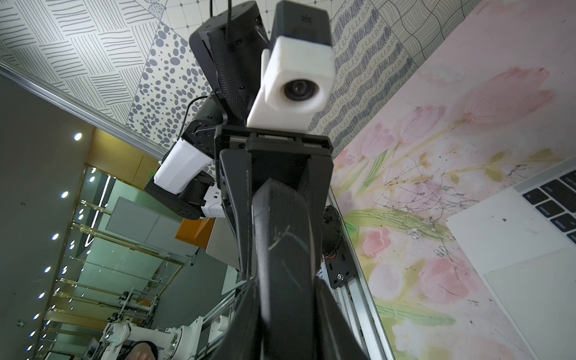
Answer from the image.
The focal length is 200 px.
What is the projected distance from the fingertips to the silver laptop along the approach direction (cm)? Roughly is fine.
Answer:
The remaining forward travel before the fingers are even with the silver laptop is 14cm.
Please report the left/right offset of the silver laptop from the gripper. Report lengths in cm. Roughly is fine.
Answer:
I need to move sideways to line up with the silver laptop, and the move is 30cm to the right.
